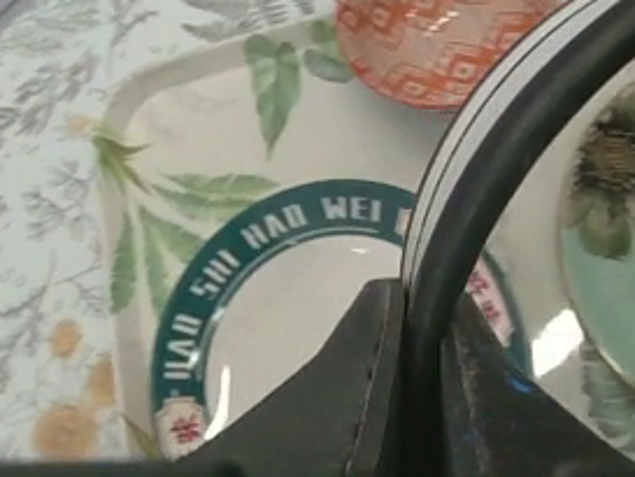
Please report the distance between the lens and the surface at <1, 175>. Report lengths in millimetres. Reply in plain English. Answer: The distance between the lens and the surface at <1, 175> is 595 millimetres.
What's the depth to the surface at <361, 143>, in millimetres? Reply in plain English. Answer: Seen from the camera, the surface at <361, 143> lies at a depth of 518 millimetres.
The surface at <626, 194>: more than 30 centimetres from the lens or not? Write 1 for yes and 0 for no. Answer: 1
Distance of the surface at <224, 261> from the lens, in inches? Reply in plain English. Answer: Seen from the camera, the surface at <224, 261> lies at a depth of 20.0 inches.
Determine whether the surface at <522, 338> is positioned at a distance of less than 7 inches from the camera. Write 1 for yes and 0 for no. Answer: 0
